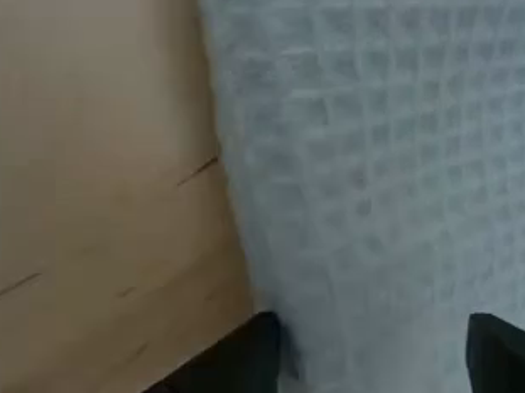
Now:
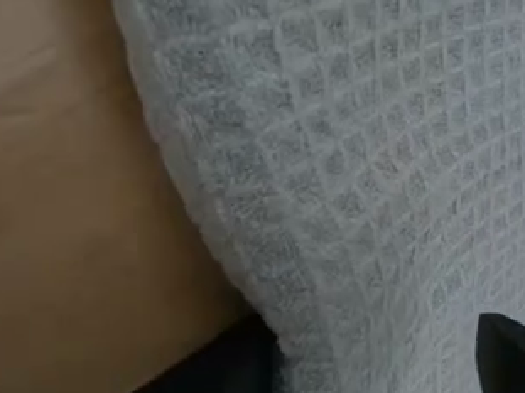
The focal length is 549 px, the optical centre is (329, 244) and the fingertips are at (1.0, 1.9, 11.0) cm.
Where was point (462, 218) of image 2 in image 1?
[502, 283]
